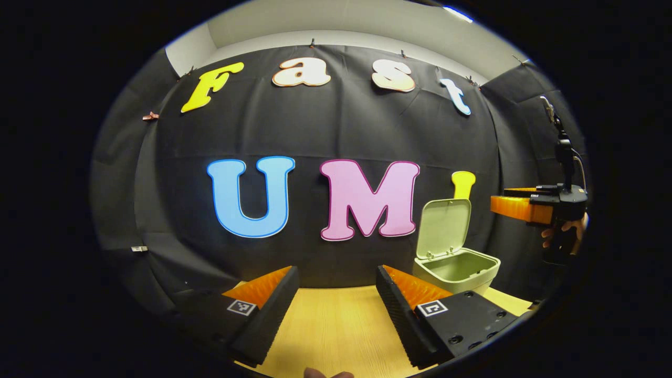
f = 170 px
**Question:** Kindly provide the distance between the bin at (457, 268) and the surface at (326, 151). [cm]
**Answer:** 65.0

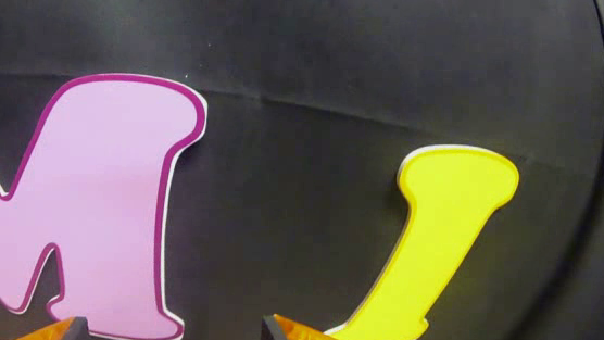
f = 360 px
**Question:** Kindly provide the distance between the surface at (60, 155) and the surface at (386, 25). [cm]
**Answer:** 28.8

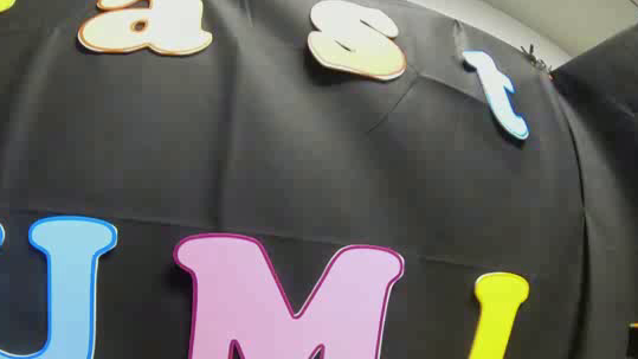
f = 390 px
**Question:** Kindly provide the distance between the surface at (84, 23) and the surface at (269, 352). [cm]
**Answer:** 74.2

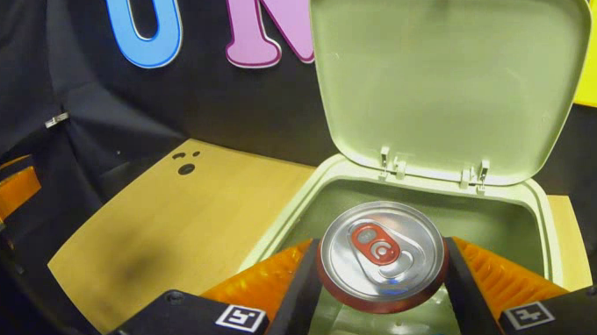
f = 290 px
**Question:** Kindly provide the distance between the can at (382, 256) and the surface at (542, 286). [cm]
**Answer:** 7.3

